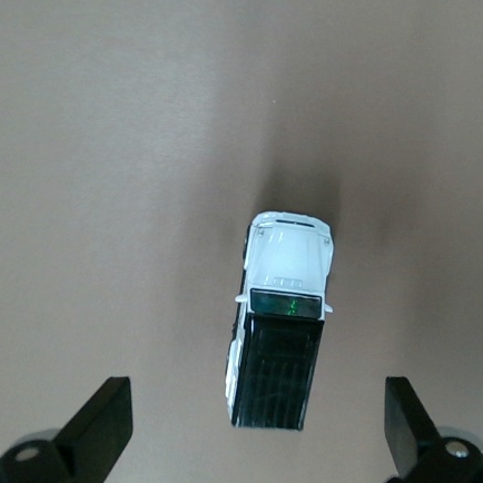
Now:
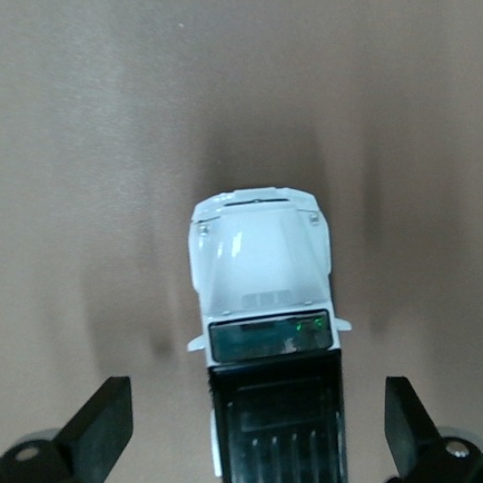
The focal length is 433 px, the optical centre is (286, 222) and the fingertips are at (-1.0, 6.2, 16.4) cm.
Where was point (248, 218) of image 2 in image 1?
[287, 232]
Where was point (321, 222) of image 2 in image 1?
[330, 244]
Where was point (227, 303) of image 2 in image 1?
[264, 278]
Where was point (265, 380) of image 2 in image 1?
[278, 326]
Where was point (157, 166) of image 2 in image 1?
[236, 185]
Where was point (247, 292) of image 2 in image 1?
[277, 275]
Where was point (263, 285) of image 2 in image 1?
[287, 273]
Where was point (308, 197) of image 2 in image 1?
[326, 227]
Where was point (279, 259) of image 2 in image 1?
[300, 261]
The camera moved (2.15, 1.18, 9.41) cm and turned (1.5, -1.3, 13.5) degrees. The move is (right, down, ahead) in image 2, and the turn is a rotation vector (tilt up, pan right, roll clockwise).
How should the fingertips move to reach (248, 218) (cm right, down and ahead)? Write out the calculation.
Match in image 1: (287, 232)
Lens distortion: small
Corrected for the turn = (287, 232) rotated by (-1.5, 1.3, -13.5) degrees = (300, 242)
Shift in x = 300 - 248 = 52 px
Pixels from centre = 300 - 286 = 14 px
Depth = (focal length * move right - pixels from centre * move ahead) / shift = (433 * 2.15 - 14 * 9.41) / 52 = (930.95 - 131.74) / 52 = 799.21 / 52 = 15.4 cm
Right of the camera = (x - centre x) * depth / focal length = (248 - 286) * 15.4 / 433 = -1.4 cm
Down from the camera = (y - centre y) * depth / focal length = (218 - 222) * 15.4 / 433 = -0.1 cm
Offset = (right, down, depth) - fingertips = (-1.4, -0.1, 15.4) - (-1.0, 6.2, 16.4) = (-0.4, -6.3, -1.0) cm
Between the fingers? no
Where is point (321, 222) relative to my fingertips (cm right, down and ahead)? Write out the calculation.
Match in image 1: (330, 244)
Lens distortion: small
Corrected for the turn = (330, 244) rotated by (-1.5, 1.3, -13.5) degrees = (345, 243)
Shift in x = 345 - 321 = 24 px
Pixels from centre = 345 - 286 = 59 px
Depth = (focal length * move right - pixels from centre * move ahead) / shift = (433 * 2.15 - 59 * 9.41) / 24 = (930.95 - 555.19) / 24 = 375.76 / 24 = 15.7 cm
Right of the camera = (x - centre x) * depth / focal length = (321 - 286) * 15.7 / 433 = 1.3 cm
Down from the camera = (y - centre y) * depth / focal length = (222 - 222) * 15.7 / 433 = 0.0 cm
Offset = (right, down, depth) - fingertips = (1.3, 0.0, 15.7) - (-1.0, 6.2, 16.4) = (2.3, -6.2, -0.7) cm
Between the fingers? no
